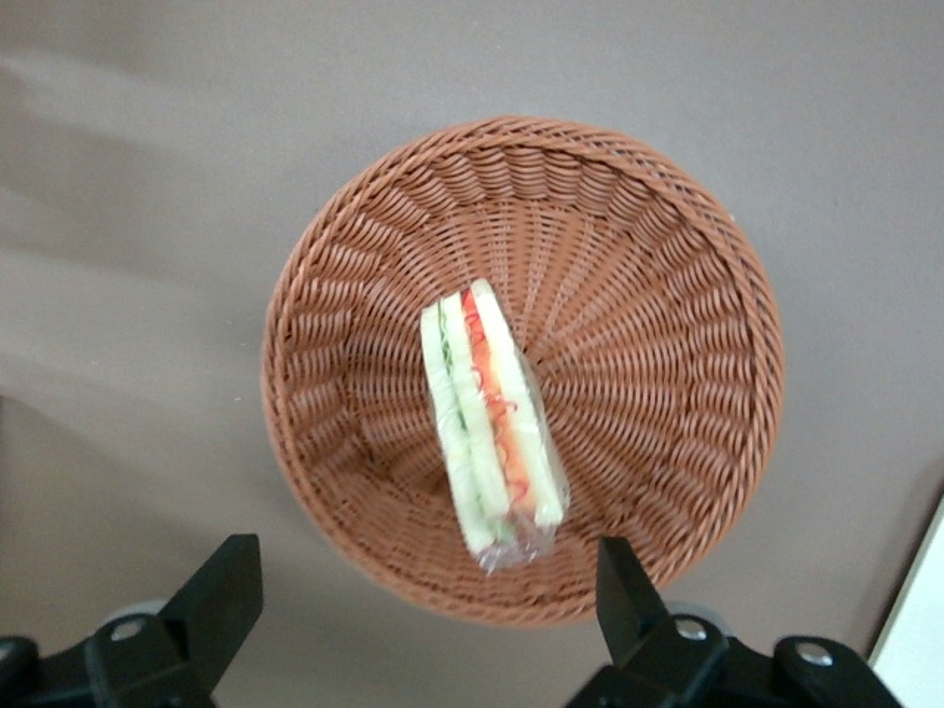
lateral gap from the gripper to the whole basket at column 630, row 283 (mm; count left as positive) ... -107
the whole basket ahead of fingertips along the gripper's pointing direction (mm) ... 196
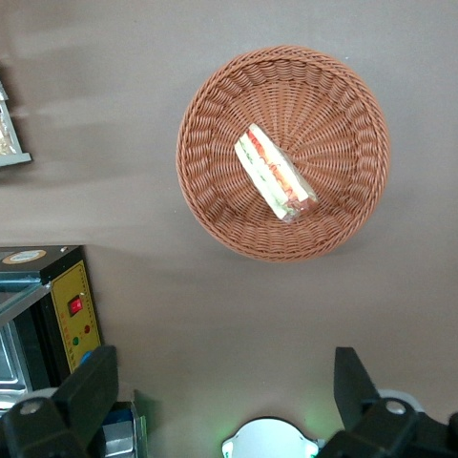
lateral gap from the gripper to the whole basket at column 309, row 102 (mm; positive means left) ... -89
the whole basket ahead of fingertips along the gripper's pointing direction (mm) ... 391
